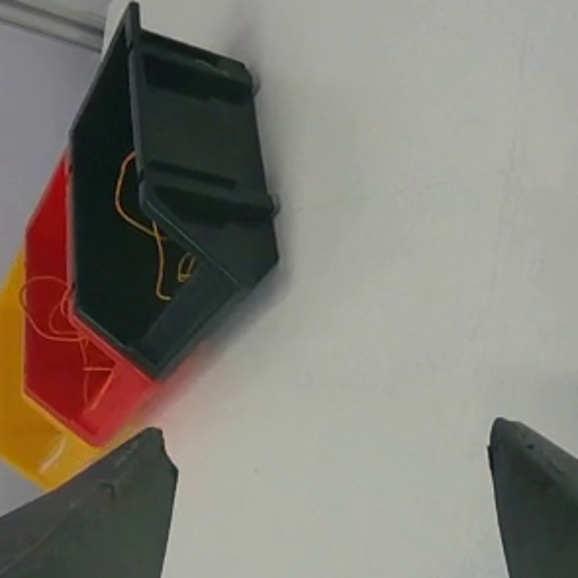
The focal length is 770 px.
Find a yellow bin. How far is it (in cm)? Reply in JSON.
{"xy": [30, 441], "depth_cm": 63.1}
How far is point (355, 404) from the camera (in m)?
0.338
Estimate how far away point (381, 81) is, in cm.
35.2
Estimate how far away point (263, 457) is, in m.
0.401
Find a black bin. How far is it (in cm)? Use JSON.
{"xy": [173, 210], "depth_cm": 37.9}
